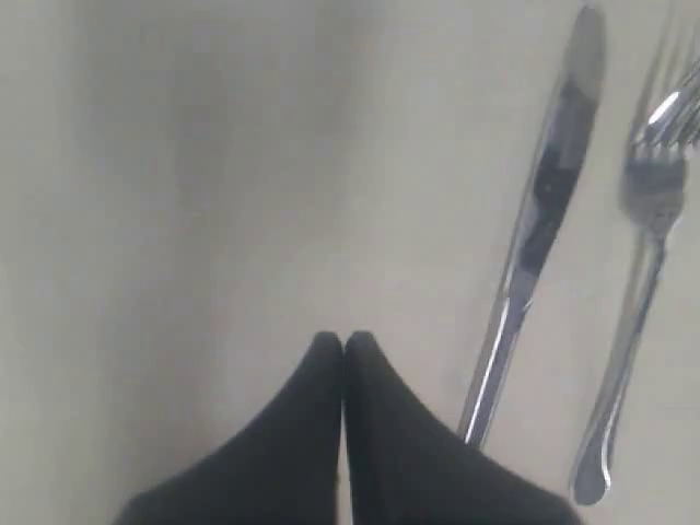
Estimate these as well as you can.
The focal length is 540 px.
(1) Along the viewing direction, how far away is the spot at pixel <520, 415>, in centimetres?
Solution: 22.2
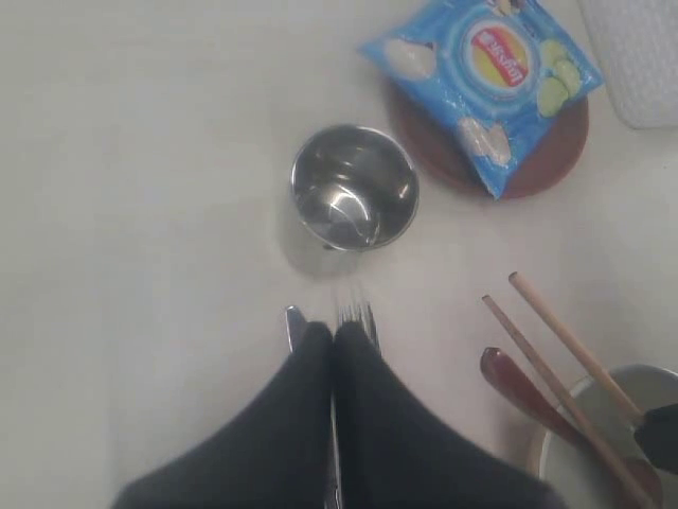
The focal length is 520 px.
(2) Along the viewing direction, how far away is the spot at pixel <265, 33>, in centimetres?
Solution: 37.4
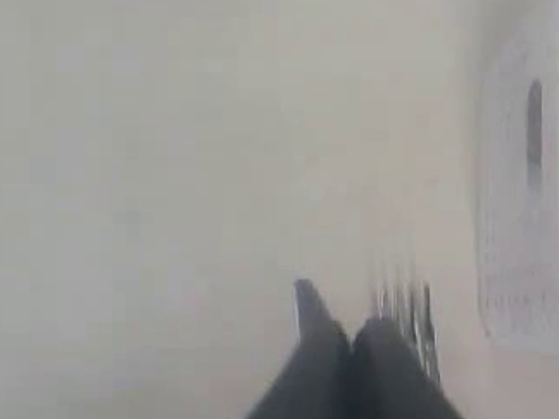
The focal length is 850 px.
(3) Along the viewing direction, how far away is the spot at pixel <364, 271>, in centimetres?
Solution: 34.1
